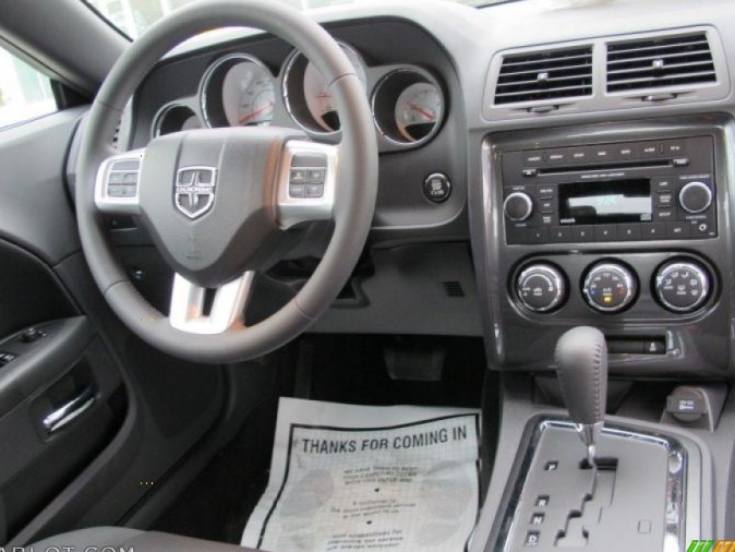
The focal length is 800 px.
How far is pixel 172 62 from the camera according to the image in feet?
4.55

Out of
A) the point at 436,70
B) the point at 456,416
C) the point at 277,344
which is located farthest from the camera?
the point at 456,416

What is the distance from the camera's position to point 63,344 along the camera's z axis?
4.31 ft

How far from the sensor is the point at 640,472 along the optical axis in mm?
1022

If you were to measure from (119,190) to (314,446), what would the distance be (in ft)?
2.46

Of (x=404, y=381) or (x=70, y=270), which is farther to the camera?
(x=404, y=381)

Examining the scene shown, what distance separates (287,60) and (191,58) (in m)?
0.19

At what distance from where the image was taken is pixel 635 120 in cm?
104

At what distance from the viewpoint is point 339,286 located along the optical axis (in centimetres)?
95

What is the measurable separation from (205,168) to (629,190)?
1.83 feet

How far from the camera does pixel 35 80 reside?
1479mm

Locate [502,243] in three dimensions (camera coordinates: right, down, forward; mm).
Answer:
(191, -46, 1143)

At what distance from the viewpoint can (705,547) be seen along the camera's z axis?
35.8 inches

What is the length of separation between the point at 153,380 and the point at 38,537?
356mm

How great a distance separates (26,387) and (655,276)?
934 millimetres

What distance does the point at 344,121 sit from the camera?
93 centimetres

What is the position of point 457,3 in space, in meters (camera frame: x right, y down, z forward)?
(0.14, -0.43, 1.26)

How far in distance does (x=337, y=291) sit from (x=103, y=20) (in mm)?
855

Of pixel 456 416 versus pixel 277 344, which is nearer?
pixel 277 344

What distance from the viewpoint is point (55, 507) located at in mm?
1290

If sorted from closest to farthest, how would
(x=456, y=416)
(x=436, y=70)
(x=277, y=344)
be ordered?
(x=277, y=344), (x=436, y=70), (x=456, y=416)

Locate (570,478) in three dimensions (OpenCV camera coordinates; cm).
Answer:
(26, 26, 105)
